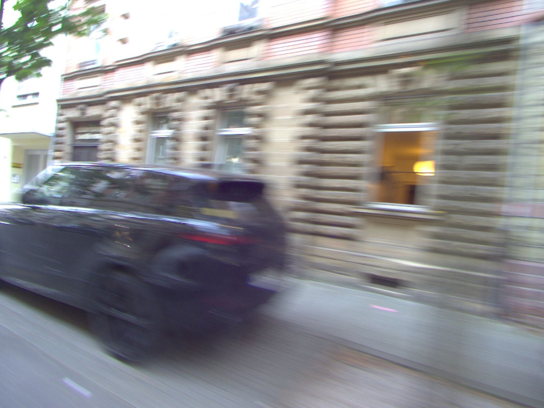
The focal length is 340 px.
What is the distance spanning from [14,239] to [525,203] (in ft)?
22.7

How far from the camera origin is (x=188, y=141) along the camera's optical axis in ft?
27.6

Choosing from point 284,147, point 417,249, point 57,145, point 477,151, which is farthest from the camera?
point 57,145

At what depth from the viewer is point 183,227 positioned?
272 cm

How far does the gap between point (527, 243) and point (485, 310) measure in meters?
1.13

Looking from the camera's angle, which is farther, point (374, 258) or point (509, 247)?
point (374, 258)

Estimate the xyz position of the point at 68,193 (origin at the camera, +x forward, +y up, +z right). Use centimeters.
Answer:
(359, 11, -223)

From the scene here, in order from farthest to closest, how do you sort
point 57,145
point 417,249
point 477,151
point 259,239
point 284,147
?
1. point 57,145
2. point 284,147
3. point 417,249
4. point 259,239
5. point 477,151

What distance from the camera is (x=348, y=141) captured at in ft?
21.6

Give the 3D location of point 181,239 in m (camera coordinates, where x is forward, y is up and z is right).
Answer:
(2.68, -0.28, -0.73)

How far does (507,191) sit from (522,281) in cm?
130

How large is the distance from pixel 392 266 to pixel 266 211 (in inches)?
138

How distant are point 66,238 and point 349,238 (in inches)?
186

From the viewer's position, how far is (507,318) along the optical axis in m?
5.08

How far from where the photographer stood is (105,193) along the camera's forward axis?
3303 millimetres

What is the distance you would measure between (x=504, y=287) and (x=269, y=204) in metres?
4.01

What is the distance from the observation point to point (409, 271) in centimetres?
581

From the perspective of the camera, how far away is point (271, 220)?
3331mm

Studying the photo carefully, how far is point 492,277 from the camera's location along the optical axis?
5270mm

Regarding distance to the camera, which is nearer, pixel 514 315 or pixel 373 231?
pixel 514 315

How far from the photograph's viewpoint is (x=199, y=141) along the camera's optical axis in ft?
26.8

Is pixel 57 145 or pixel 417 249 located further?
pixel 57 145

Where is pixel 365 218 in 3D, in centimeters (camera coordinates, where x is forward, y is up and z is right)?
(637, -26, 176)
